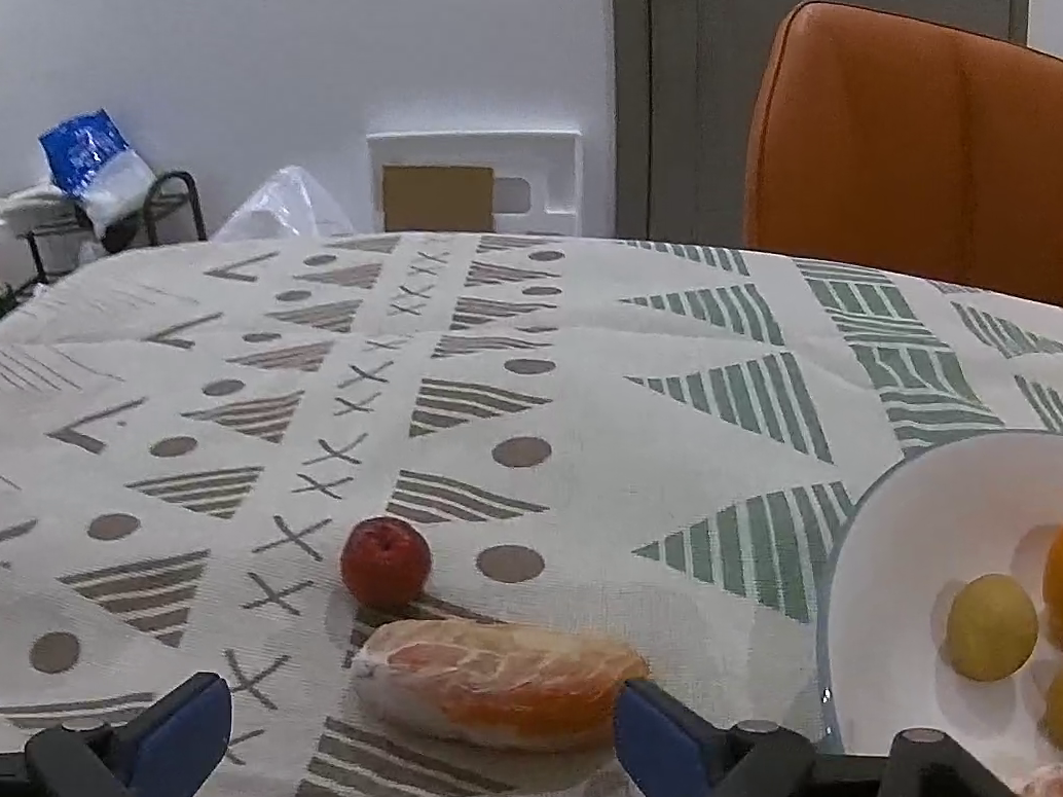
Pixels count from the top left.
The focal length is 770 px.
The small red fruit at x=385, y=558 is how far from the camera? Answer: approx. 19.7 cm
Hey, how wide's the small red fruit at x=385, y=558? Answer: approx. 2.3 cm
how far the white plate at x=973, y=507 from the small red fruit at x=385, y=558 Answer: approx. 16.4 cm
